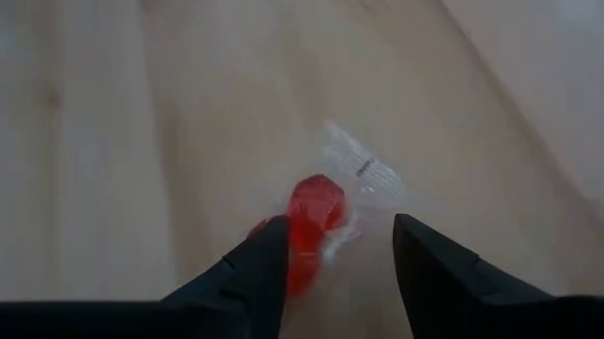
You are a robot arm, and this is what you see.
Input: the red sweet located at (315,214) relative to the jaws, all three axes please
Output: Left: 6mm, up: 2mm, forward: 5mm
